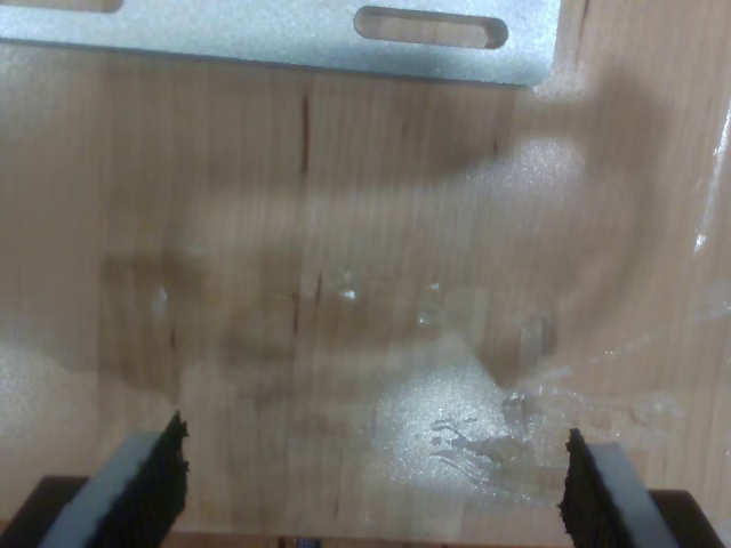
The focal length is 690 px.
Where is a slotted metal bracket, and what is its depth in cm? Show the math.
Pixel: (286, 40)
Endpoints: (27, 43), (554, 43)
Size in the image = 554 − 27 = 527 px
Actual size ≈ 11.2 cm
Depth = focal length × actual size ÷ size in the image = 690 × 11.2 ÷ 527 = 14.7 cm
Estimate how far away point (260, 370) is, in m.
0.169
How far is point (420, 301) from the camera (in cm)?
16.7
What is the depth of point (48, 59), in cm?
14.9
